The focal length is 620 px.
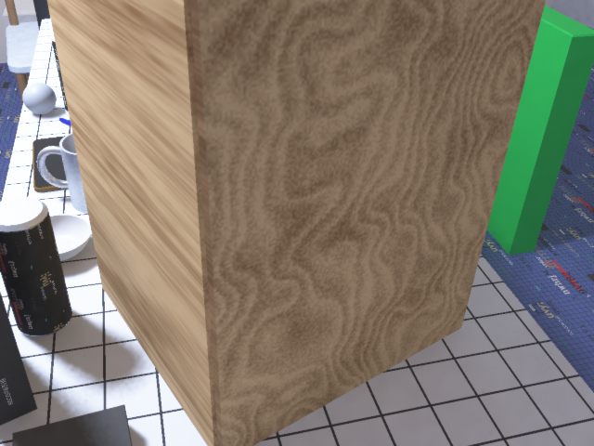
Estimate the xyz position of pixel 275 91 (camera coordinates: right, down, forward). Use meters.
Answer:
(-0.012, -0.074, 0.348)

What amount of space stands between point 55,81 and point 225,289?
873 millimetres

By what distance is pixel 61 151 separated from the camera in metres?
0.75

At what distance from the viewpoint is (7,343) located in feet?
1.60

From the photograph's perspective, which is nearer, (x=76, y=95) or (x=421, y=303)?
(x=76, y=95)

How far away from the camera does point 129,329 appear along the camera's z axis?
2.044ft

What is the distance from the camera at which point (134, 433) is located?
1.719ft

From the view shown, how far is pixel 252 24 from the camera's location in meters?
0.32

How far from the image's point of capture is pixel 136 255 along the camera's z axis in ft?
1.69

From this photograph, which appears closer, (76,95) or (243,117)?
(243,117)

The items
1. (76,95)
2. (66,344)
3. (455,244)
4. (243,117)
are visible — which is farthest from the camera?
(66,344)

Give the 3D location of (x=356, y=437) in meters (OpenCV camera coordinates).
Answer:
(0.051, 0.182, 0.528)

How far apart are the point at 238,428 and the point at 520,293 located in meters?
1.46

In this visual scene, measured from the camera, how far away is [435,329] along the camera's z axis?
1.996 feet

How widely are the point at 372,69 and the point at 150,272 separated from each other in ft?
0.78

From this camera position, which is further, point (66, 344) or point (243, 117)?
point (66, 344)

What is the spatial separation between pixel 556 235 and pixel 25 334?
5.874 feet

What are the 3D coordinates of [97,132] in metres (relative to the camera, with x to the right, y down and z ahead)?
(-0.159, -0.072, 0.496)

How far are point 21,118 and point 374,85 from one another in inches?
30.89

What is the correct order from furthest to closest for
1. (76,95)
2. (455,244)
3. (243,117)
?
(455,244)
(76,95)
(243,117)

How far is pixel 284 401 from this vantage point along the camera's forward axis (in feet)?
1.68

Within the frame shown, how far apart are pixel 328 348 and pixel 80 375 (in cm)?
23.6

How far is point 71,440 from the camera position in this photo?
48.5cm
